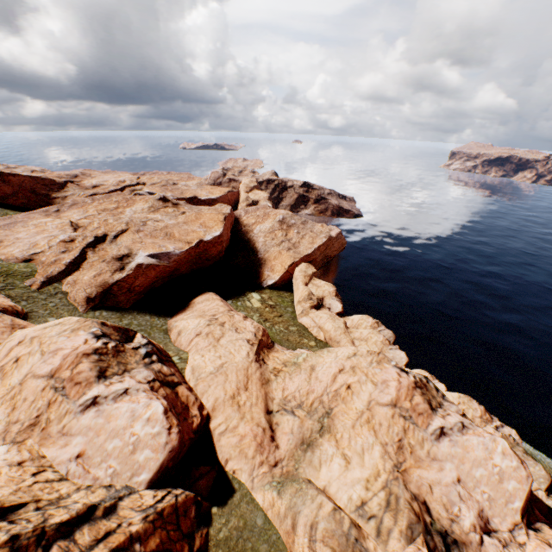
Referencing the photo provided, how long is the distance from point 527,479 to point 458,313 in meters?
32.4

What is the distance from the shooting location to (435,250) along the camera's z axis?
70.4 meters

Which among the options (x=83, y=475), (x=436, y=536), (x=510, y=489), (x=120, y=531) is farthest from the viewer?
(x=510, y=489)

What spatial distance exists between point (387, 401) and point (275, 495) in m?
11.1

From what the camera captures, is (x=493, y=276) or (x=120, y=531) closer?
(x=120, y=531)

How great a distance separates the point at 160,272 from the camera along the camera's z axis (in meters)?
38.0

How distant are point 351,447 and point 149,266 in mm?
29530

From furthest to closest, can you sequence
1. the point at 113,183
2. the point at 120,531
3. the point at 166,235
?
1. the point at 113,183
2. the point at 166,235
3. the point at 120,531

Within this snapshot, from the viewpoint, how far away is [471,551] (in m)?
16.9

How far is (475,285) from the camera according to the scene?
56.4 meters

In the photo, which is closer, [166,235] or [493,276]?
[166,235]

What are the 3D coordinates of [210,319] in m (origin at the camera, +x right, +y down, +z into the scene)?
(-7.49, 5.01, 31.77)

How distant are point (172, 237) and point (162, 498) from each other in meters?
37.5

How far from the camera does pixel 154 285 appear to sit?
128 feet

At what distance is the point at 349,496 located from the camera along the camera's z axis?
1830 centimetres

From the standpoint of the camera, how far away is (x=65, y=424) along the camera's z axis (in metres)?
17.4

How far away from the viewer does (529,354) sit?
40.0 m

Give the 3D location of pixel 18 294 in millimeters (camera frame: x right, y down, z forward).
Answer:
(-29427, 2120, 31547)

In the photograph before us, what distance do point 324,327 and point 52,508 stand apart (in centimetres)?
3105

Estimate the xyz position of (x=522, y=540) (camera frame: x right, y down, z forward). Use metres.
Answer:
(15.85, 17.02, 17.77)

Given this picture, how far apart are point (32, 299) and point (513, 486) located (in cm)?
4772

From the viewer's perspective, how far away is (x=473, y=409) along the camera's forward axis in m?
27.1

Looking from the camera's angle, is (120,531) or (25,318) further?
(25,318)
